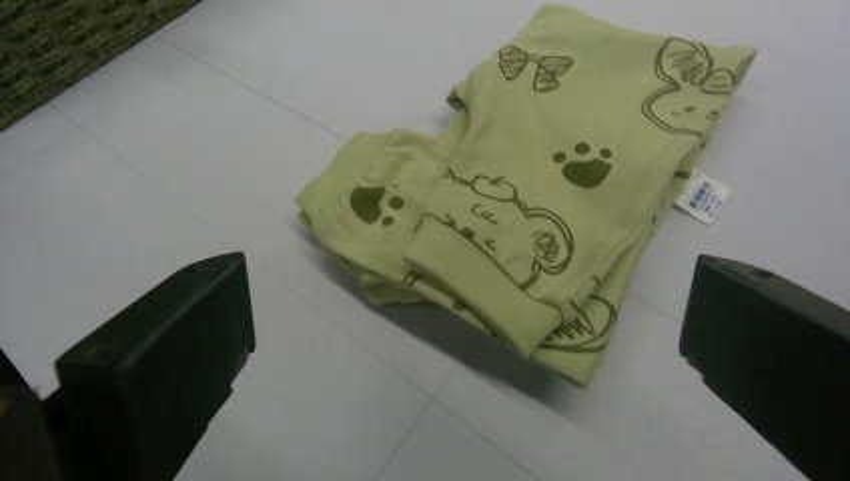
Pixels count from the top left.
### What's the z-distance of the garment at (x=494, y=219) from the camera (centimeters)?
18.9

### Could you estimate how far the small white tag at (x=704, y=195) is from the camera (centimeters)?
22.6

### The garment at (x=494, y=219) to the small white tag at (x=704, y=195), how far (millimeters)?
123

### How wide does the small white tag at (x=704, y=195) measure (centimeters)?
2.0

